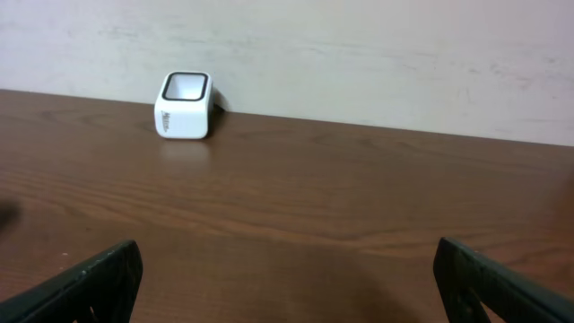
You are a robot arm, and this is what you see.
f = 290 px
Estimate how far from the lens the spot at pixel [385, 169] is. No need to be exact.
About 0.45 m from the camera.
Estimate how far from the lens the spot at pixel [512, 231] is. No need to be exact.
About 0.34 m from the camera.
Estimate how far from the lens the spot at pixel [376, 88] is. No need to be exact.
About 0.55 m from the camera.
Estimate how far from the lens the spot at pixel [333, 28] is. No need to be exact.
About 0.51 m from the camera.
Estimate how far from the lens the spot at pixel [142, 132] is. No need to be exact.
About 0.51 m from the camera.
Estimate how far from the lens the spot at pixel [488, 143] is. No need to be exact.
About 0.55 m from the camera.
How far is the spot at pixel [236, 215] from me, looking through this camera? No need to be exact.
0.35 m, roughly.
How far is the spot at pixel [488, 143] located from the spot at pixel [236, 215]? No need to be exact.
Best guess: 0.50 m.
